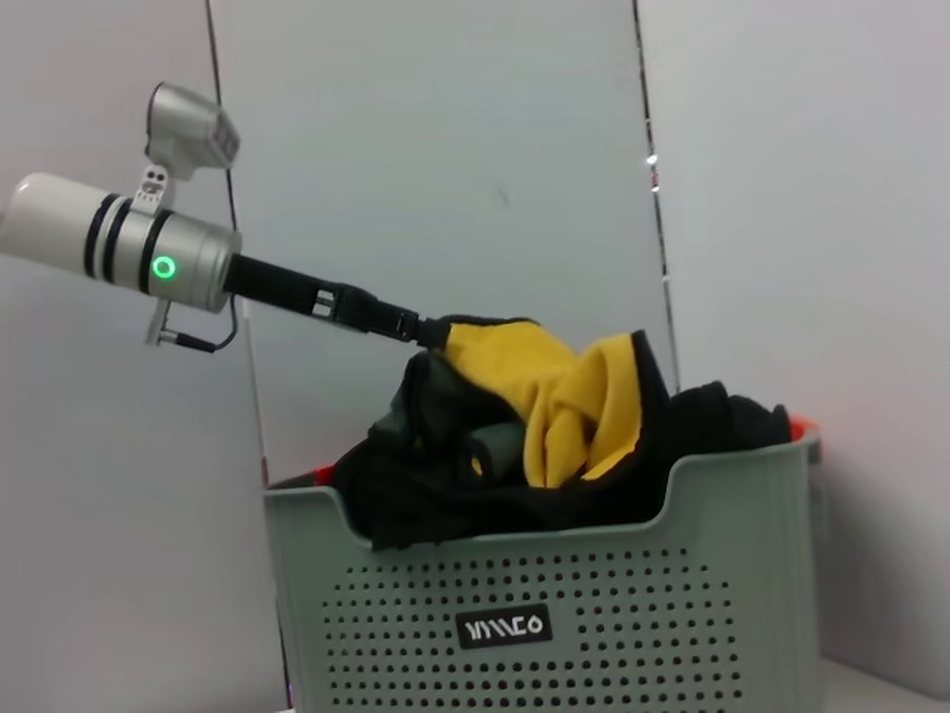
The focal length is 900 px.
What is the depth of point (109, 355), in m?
0.703
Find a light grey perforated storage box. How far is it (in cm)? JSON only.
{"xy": [680, 612], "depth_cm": 50.8}
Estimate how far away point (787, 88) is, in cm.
68.7
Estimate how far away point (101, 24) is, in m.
0.713
